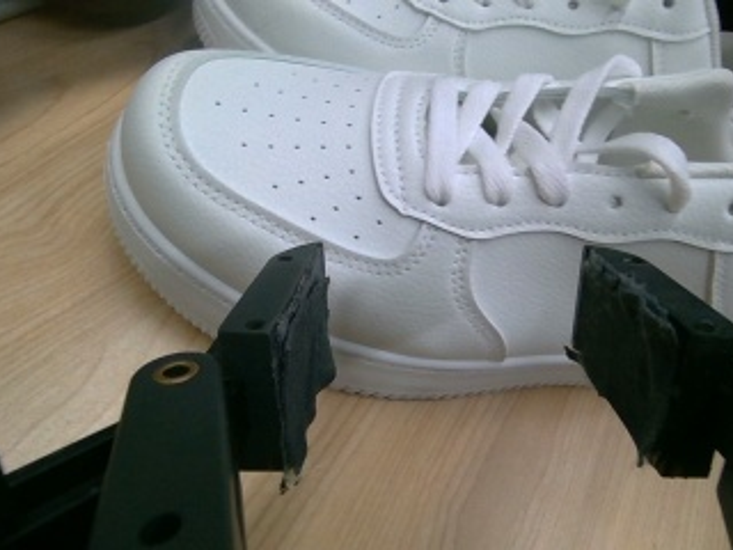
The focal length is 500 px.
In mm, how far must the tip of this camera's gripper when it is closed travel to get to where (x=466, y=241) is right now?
32

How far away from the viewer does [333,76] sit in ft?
0.506

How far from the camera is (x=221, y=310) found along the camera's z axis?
0.459ft

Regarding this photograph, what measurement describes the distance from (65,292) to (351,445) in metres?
0.102

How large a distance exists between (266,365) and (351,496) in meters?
0.101

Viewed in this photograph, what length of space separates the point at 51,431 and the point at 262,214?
84mm

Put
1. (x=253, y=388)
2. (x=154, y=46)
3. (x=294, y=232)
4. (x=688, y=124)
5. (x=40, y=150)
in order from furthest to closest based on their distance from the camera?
(x=154, y=46)
(x=40, y=150)
(x=688, y=124)
(x=294, y=232)
(x=253, y=388)

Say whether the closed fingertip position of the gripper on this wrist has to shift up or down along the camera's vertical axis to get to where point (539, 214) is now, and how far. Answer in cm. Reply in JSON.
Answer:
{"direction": "up", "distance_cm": 1.9}

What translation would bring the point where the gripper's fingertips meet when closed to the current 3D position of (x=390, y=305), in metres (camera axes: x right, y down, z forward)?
(-0.011, 0.007, 0.032)

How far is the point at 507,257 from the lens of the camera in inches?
5.55

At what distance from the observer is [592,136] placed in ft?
0.484

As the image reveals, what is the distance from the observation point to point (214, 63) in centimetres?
15.0

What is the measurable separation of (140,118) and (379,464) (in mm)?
125

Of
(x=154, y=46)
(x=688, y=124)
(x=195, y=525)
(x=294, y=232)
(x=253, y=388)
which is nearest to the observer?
(x=195, y=525)

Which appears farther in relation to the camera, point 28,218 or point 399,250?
point 28,218

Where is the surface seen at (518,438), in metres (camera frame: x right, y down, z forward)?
(0.057, 0.062, 0.183)

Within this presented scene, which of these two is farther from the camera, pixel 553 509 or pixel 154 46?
pixel 154 46

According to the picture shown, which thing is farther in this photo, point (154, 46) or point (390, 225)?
point (154, 46)

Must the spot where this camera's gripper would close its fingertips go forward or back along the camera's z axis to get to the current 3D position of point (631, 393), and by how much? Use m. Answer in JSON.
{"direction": "back", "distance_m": 0.027}

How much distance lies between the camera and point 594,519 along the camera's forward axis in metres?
0.177

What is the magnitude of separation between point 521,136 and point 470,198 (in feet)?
0.083

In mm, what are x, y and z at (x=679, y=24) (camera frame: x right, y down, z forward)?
(117, -94, 177)

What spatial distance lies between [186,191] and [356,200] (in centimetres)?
4.5

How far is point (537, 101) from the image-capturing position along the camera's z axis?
0.481 feet

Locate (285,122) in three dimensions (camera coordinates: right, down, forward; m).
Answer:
(-0.023, -0.043, 0.144)

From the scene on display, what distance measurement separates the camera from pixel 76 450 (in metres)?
0.068

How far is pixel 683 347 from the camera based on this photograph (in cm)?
6.9
